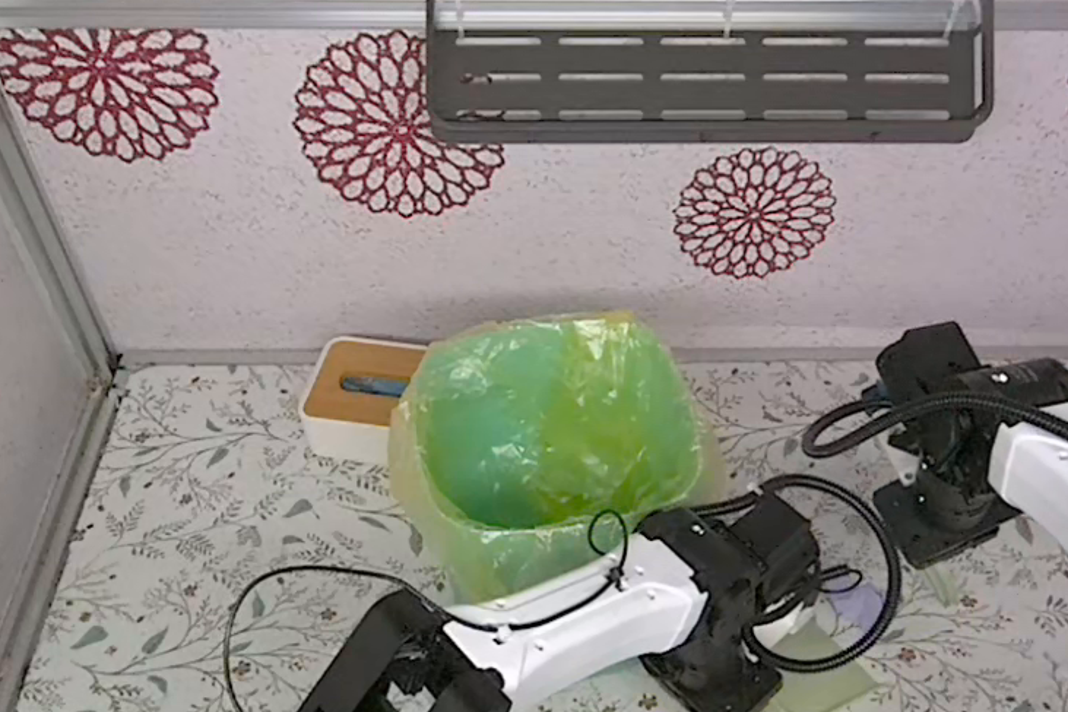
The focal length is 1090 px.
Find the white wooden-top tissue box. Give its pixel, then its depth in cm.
(351, 389), 114.0 cm
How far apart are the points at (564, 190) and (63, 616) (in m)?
0.64
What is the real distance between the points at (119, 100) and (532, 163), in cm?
39.6
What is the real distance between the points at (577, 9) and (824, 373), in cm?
50.1
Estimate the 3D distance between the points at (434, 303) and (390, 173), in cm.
17.2
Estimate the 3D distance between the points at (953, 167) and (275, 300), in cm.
73.5
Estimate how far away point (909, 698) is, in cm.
97.7
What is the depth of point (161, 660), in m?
1.00
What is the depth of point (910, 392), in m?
0.76
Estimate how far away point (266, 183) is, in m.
1.10
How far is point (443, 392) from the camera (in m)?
0.86
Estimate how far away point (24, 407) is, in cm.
112.5
